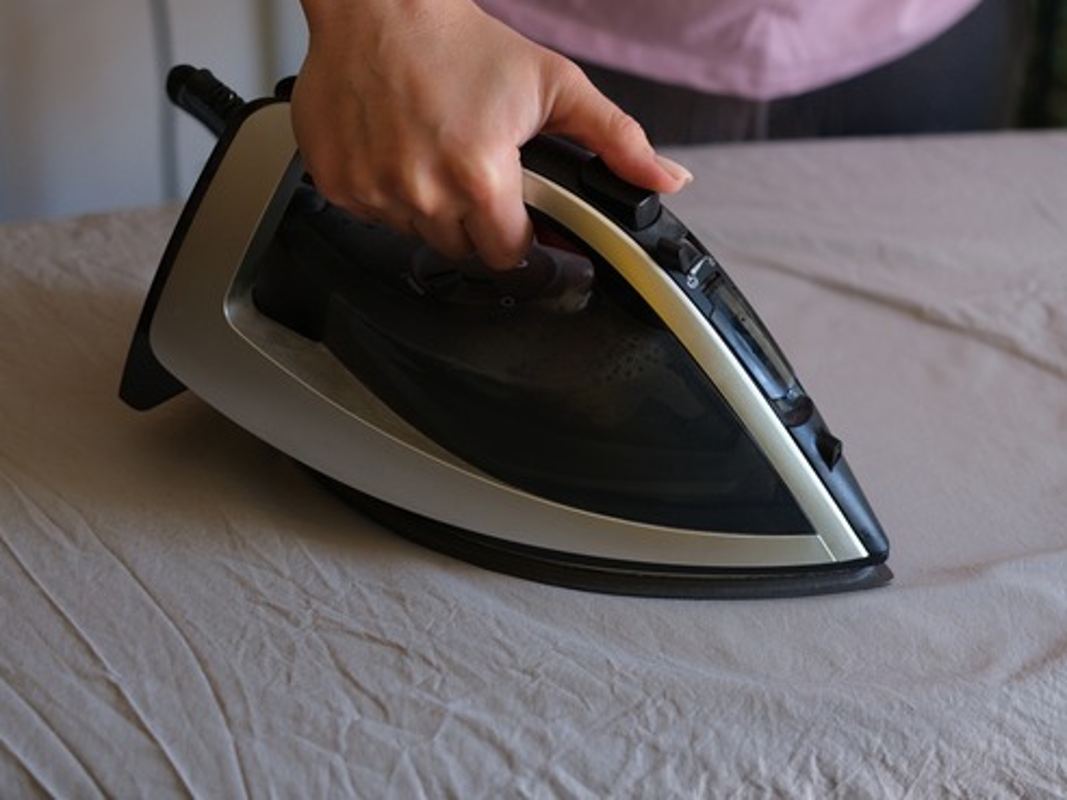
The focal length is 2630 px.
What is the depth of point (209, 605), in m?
0.852
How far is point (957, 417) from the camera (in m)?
1.009
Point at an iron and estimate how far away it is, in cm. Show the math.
Location: (504, 378)
Opposite edges: (172, 241), (881, 534)
Apparent span = √((881 - 172)² + (534 - 241)²) = 767 px
Real span ≈ 26.0 cm
Distance = focal length × real span / apparent span = 2630 × 26.0 / 767 = 89.2 cm
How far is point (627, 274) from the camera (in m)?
0.870
